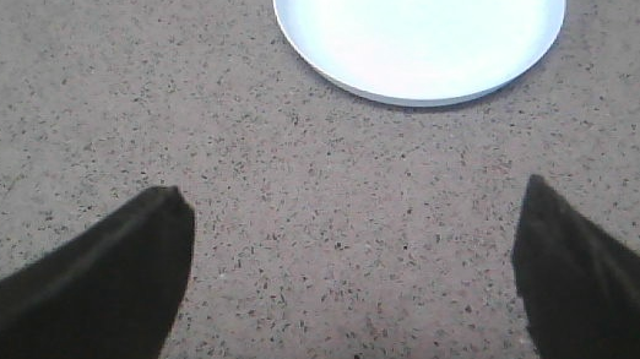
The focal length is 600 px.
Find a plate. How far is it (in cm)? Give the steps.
Position in the image: (416, 0)
Edge pixels: (274, 2), (564, 2)
Span in the image = 564 - 274 = 290 px
Physical span ≈ 18.0 cm
Distance from the camera = focal length · physical span / span in the image = 600 · 18.0 / 290 = 37.2 cm
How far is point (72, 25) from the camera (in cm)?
39.1
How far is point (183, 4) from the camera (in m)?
0.40
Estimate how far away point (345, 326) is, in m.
0.28
